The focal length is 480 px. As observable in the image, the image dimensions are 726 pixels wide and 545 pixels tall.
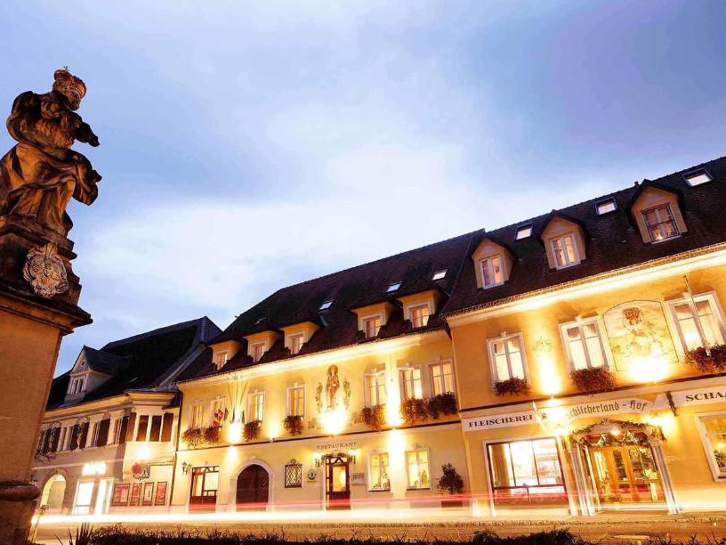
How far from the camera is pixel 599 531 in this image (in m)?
11.2

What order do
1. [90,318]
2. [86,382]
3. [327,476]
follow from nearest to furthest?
[90,318], [327,476], [86,382]

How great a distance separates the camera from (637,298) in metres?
16.6

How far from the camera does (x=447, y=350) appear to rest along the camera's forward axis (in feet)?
70.9

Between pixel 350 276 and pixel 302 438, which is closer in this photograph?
pixel 302 438

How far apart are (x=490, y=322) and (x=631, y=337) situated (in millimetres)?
4924

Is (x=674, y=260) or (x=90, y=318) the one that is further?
(x=674, y=260)

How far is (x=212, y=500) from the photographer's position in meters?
25.7

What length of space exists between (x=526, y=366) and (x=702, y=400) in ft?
17.5

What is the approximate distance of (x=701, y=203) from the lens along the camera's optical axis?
1816 cm

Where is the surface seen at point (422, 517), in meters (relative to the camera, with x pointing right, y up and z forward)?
(2.27, -9.42, 18.43)

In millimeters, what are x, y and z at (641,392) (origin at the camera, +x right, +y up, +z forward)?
(9032, -3883, 15596)

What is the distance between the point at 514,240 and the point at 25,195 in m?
20.8

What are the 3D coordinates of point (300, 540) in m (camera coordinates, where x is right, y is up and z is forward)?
(-1.35, -5.75, 10.28)

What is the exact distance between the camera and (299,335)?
2694 centimetres

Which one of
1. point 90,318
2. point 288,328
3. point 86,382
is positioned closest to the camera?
point 90,318

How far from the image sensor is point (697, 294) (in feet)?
51.4

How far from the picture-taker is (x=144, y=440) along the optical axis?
28493 mm

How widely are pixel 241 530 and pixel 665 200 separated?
18935mm

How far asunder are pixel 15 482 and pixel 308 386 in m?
20.1

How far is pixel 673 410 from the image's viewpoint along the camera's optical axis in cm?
1502

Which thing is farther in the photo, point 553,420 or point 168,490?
point 168,490

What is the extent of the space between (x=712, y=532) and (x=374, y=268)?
2314 cm
